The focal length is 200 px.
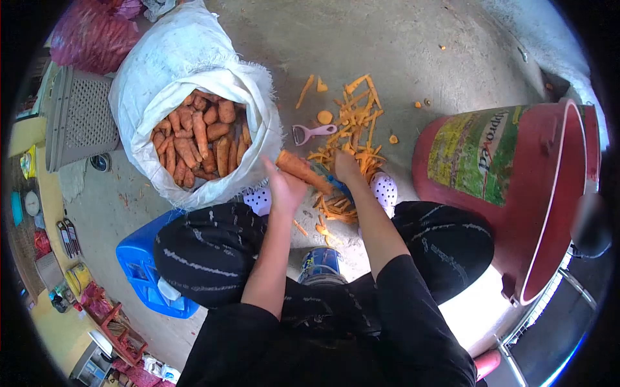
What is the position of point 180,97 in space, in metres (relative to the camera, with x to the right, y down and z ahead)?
(-0.313, -0.233, 0.359)

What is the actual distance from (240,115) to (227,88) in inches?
7.60

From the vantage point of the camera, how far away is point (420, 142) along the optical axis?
1.881ft

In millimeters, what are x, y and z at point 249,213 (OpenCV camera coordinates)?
(-166, 53, 513)

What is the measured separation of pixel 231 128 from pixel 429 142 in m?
0.638

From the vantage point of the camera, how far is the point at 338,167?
1.559ft

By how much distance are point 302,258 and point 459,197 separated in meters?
0.566

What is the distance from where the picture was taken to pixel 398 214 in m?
0.495

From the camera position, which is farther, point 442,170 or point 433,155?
point 433,155

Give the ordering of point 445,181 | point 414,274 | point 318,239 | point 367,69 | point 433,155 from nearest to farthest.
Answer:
point 414,274
point 445,181
point 433,155
point 367,69
point 318,239

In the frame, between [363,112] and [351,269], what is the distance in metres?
0.546

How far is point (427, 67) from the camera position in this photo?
51.9 centimetres

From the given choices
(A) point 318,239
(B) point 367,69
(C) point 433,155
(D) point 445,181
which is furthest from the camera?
(A) point 318,239

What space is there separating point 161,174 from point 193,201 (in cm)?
13.9

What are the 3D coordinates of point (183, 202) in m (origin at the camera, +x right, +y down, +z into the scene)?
(-0.389, 0.024, 0.518)

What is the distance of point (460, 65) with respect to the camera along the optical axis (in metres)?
0.500

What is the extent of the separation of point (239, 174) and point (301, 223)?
0.951ft

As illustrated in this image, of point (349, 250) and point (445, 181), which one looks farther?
point (349, 250)

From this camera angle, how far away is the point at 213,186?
1.689 ft

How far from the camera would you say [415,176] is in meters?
0.612

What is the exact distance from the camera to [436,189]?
0.464 metres

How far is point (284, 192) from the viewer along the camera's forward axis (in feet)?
1.274

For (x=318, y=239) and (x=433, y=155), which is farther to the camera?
(x=318, y=239)
